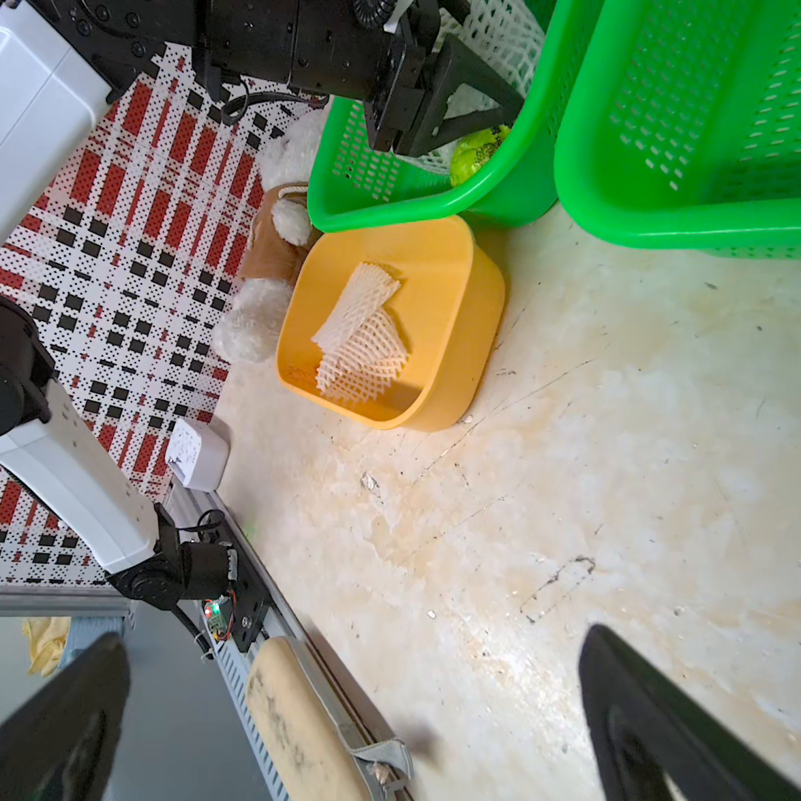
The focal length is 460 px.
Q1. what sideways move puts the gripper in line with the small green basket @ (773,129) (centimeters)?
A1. Right 23.6 cm.

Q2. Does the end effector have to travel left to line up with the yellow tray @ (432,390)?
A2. No.

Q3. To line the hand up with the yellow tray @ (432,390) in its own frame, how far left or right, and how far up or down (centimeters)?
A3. Right 6.0 cm; down 4.9 cm.

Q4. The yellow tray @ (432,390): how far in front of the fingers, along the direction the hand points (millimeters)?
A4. About 230 mm.

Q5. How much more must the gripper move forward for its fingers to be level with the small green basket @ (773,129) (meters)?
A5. About 0.230 m.

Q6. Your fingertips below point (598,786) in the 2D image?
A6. No.

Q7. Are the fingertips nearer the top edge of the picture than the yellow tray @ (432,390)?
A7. No.

